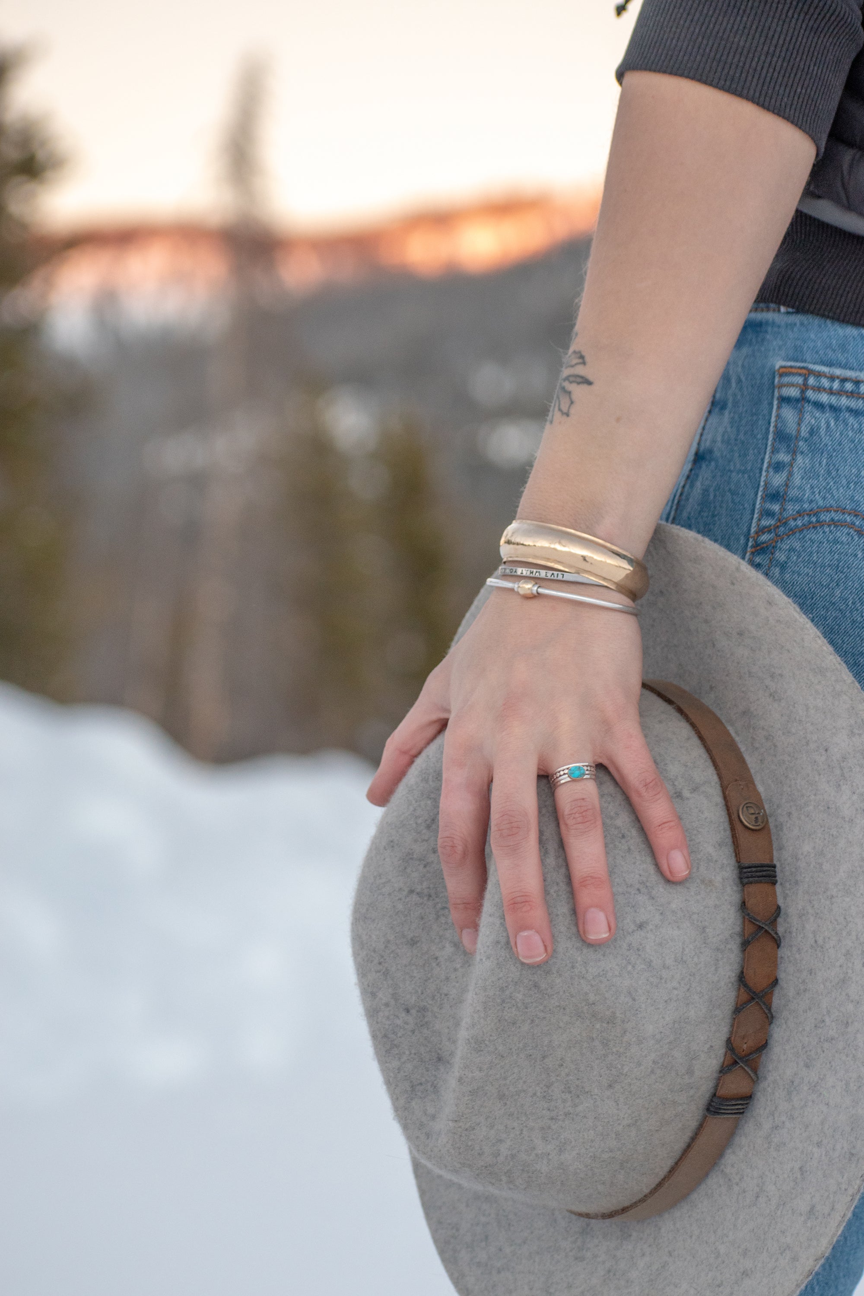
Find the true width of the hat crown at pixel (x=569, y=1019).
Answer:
17.4 centimetres
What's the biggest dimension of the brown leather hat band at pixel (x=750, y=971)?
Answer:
21.7 centimetres
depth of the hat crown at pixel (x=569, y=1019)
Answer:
64.8 centimetres
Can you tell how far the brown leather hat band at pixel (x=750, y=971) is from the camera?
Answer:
66.0 centimetres
